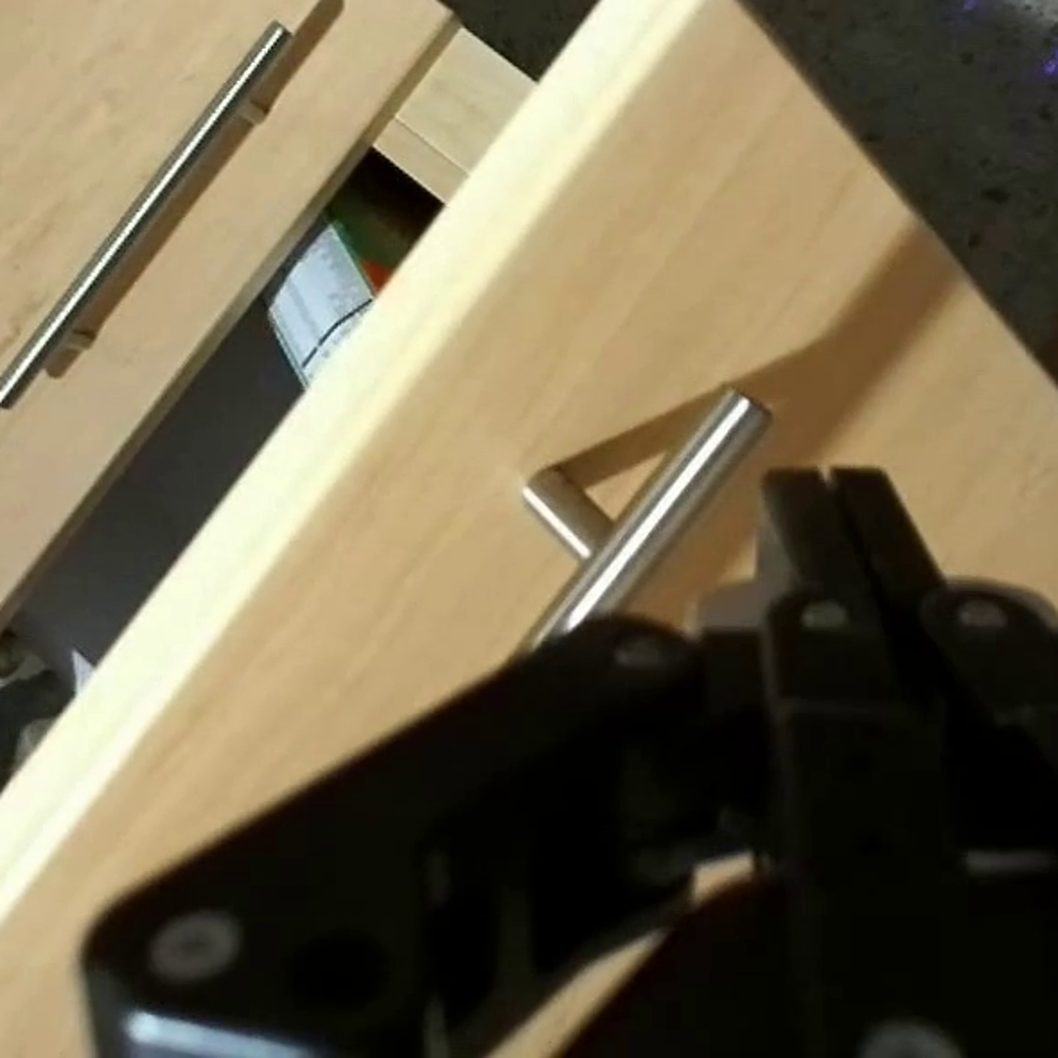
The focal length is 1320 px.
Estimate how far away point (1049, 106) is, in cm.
81.4
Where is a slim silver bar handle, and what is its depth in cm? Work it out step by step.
Position in the image: (234, 103)
Endpoints: (5, 408), (292, 36)
Size in pixels = sqrt((292 - 5)^2 + (408 - 36)^2) = 470 px
True size ≈ 20.2 cm
Distance = focal length * true size / size in pixels = 1320 * 20.2 / 470 = 56.7 cm
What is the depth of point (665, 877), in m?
0.123
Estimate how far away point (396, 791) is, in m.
0.101
